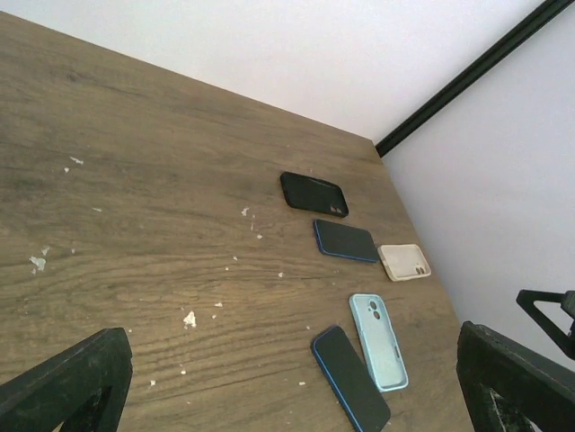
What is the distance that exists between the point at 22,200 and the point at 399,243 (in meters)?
0.673

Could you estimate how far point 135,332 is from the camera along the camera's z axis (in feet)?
1.193

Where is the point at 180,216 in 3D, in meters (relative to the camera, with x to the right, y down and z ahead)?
(-0.149, -0.004, 0.473)

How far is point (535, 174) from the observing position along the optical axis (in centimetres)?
72.7

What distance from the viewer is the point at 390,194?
885 millimetres

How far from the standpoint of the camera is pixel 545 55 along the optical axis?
729 millimetres

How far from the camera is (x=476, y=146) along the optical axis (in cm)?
82.4

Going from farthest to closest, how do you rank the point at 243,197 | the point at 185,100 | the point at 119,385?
the point at 185,100, the point at 243,197, the point at 119,385

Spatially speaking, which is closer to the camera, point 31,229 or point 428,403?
point 31,229

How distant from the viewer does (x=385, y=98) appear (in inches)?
33.63

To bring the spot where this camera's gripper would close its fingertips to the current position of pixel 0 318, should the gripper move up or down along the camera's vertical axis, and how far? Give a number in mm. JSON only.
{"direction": "down", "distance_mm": 52}

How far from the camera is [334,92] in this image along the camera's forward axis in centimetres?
78.7

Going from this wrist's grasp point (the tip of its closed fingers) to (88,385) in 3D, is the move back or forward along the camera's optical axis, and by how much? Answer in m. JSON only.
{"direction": "back", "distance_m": 0.019}

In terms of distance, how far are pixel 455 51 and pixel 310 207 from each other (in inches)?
19.59

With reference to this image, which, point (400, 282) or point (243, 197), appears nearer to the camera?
point (243, 197)

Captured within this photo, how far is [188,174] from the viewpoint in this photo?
1.709 feet

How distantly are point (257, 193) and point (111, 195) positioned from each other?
0.750ft

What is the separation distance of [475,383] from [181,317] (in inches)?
14.45

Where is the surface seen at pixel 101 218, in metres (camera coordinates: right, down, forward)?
(-0.219, -0.001, 0.406)

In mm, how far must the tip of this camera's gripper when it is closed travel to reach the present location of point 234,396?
345

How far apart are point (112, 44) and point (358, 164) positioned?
1.851 ft

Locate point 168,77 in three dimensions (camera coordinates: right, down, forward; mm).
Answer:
(-213, -245, 608)

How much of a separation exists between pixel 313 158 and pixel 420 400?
49.1 centimetres

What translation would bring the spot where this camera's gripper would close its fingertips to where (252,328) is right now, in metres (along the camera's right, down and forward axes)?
(-0.050, 0.105, 0.356)

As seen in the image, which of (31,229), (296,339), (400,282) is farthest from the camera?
(400,282)

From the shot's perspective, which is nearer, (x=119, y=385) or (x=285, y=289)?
(x=119, y=385)

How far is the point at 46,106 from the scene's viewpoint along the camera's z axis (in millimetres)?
438
